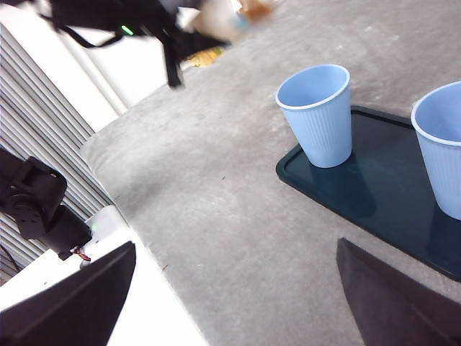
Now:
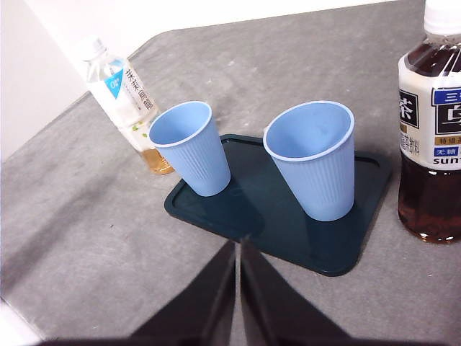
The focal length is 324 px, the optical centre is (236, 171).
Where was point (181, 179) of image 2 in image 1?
[297, 146]
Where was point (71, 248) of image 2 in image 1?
[186, 190]
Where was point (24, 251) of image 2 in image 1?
[147, 185]
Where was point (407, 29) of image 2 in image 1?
out of view
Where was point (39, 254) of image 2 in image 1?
[158, 190]
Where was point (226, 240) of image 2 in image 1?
[336, 216]
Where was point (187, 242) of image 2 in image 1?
[294, 209]
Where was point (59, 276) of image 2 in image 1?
[173, 212]
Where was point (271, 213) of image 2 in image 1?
[394, 199]
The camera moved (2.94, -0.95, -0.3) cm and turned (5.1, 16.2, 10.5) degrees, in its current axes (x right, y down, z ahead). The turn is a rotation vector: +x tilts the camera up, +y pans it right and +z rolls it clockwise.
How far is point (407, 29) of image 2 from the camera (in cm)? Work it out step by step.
In image 1: out of view, so can't triangulate
Depth ≈ 54.4 cm
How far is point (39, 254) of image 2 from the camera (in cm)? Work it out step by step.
In image 1: (158, 190)
Lens distortion: small
Corrected for the turn = (158, 190) rotated by (-5.1, -16.2, -10.5) degrees = (58, 248)
Disparity in x = 58 − 39 = 19 px
Pixels from centre = 58 − 236 = -178 px
Depth = (focal length × move right − pixels from centre × move ahead) ÷ disparity = (324 × 2.94 − (-178) × (-0.3)) ÷ 19 = (952.56 − 53.4) ÷ 19 = 899.16 ÷ 19 = 47.3 cm
